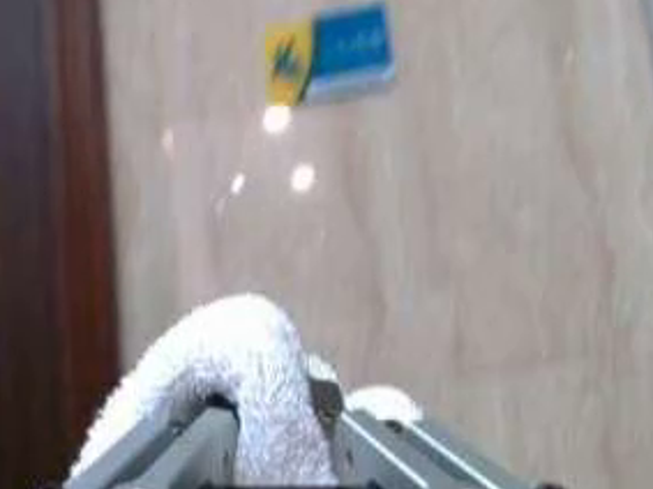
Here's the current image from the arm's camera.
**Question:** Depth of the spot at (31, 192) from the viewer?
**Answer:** 819 millimeters from the camera.

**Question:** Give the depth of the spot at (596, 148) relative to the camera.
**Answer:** 701 millimeters or so.

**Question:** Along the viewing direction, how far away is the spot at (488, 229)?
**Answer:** 698 millimeters, roughly.

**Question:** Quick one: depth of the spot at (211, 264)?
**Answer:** Depth: 709 millimeters.

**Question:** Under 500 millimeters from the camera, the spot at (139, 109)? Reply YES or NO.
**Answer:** NO

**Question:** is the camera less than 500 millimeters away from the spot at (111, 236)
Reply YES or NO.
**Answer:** NO

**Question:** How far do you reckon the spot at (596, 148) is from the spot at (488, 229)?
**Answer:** I get 110 millimeters.

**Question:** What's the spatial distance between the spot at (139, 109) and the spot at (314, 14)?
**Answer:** Approximately 187 millimeters.

